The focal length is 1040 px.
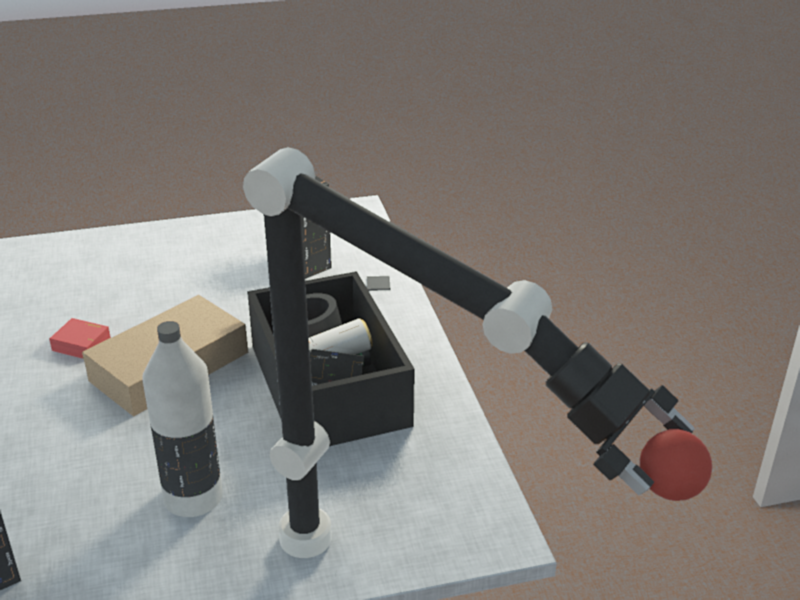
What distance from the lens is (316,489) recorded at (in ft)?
4.658

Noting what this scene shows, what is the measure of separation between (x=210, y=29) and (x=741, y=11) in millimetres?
2926

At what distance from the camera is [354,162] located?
422.4 cm

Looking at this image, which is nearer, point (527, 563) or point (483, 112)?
point (527, 563)

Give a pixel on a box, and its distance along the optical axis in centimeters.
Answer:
(137, 345), 176.1 centimeters

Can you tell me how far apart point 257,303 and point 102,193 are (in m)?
2.438

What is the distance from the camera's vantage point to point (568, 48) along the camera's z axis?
17.385 feet

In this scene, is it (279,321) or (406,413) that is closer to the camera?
(279,321)

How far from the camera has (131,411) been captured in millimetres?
1702

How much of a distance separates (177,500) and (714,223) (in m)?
2.816

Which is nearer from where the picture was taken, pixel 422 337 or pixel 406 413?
pixel 406 413

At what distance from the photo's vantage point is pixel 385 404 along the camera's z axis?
1.641 meters

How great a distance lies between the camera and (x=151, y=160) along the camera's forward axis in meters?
4.228

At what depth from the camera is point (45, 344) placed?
1869 millimetres

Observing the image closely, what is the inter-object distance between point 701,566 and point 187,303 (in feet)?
4.617

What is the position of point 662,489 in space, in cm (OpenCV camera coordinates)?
(27.2, 19.6, 107.4)

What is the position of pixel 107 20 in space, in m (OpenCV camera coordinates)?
(-1.580, -1.509, 5.606)

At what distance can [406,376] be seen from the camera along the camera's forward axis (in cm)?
162.4
